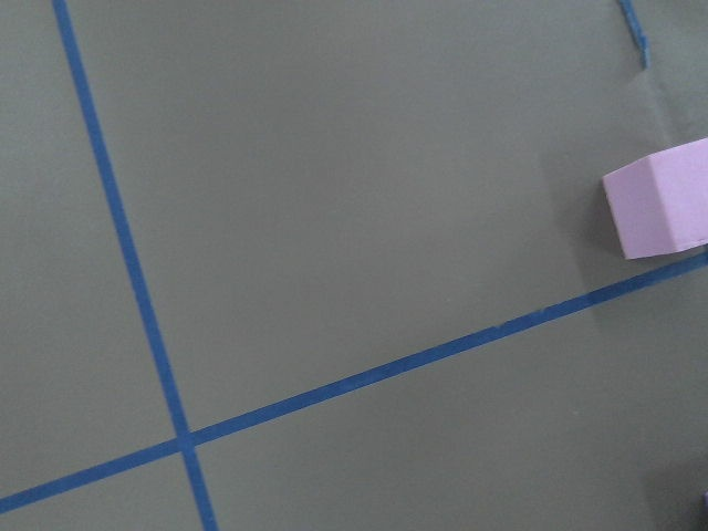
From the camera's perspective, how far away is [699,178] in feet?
1.06

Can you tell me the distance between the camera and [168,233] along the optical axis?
1.213 ft

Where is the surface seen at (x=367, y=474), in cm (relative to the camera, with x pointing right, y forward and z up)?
(1.0, 36.0, -14.5)

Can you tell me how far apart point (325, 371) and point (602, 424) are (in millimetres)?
199

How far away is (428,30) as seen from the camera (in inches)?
14.95

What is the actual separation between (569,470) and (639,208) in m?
0.19

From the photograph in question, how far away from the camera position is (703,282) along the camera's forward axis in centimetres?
36.7

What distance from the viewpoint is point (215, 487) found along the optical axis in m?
0.36

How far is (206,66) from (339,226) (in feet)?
0.50

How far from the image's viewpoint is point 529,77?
1.238ft

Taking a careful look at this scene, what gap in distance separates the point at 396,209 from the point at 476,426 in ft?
0.54

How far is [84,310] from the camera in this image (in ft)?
1.20

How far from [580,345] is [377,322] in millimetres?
145

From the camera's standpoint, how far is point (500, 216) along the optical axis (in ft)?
1.22

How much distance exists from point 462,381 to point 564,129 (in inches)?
7.75

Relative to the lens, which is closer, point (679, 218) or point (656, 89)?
point (679, 218)

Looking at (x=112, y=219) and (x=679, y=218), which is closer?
(x=679, y=218)

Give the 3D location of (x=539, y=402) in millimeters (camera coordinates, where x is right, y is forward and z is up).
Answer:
(131, 363, -95)

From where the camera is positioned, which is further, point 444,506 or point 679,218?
point 444,506

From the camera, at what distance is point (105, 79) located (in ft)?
1.24

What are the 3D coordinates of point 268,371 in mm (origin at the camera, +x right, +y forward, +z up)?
(-61, 364, -73)
